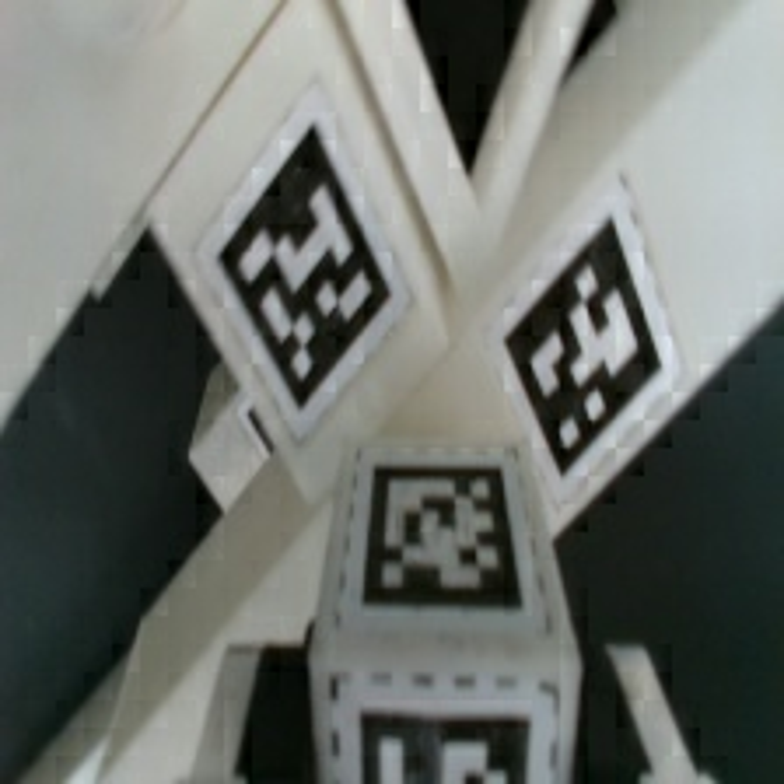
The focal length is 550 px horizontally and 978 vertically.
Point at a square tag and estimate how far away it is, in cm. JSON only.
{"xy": [299, 264], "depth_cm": 8.7}
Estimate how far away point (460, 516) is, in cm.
7.3
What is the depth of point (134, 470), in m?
0.211
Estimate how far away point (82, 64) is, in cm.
7.7
